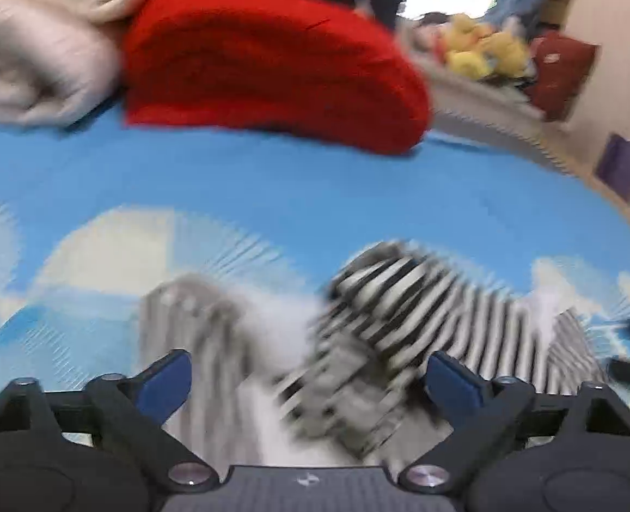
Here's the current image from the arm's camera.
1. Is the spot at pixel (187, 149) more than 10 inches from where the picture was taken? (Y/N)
Y
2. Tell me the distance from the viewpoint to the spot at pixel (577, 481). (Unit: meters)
Its depth is about 0.049 meters.
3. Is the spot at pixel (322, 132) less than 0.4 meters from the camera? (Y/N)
N
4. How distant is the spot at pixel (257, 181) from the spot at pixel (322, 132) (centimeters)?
22.6 centimeters or so.
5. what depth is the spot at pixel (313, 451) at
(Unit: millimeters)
Approximately 234 millimeters.
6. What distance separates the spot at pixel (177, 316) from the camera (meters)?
Around 0.293 meters.
